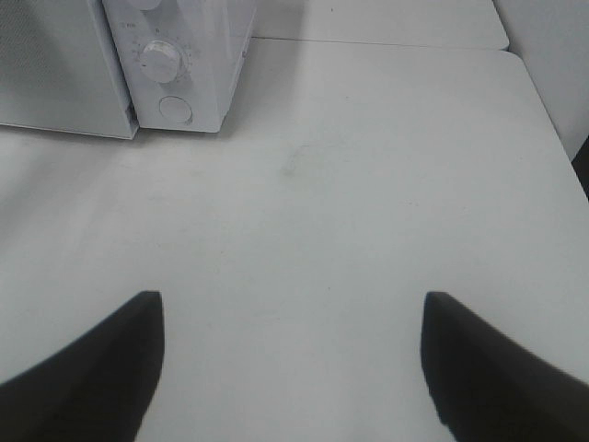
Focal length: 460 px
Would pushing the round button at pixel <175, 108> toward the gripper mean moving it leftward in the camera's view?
No

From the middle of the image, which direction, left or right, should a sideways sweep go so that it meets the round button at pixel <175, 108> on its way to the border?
Left

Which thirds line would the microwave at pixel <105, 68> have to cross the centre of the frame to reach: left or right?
Right

